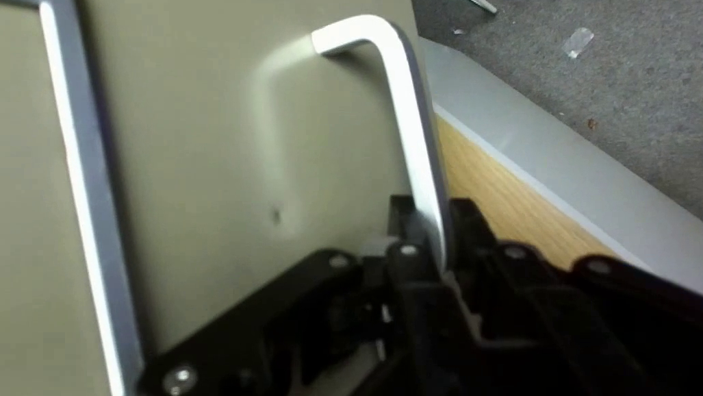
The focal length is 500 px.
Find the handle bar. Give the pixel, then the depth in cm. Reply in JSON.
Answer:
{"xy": [410, 109], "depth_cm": 15.4}

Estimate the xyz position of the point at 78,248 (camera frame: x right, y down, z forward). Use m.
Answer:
(-0.058, 0.011, 0.105)

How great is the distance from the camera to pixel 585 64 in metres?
1.172

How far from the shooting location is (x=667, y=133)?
1108mm

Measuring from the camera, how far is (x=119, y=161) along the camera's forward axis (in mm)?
118

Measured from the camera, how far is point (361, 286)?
4.80 inches

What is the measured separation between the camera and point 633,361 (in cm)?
8.5

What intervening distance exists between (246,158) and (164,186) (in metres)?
0.028

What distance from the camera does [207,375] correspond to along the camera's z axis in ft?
0.280

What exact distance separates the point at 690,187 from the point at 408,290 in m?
1.220

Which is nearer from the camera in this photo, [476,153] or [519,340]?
[519,340]

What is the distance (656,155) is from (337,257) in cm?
120.7

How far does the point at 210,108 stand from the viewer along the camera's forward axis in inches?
5.53

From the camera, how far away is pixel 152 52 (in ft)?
0.429

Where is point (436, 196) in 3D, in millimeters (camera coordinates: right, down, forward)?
(26, 0, 154)

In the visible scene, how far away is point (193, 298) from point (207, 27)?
7.9 cm

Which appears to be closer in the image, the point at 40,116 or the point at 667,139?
the point at 40,116

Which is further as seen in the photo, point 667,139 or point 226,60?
point 667,139
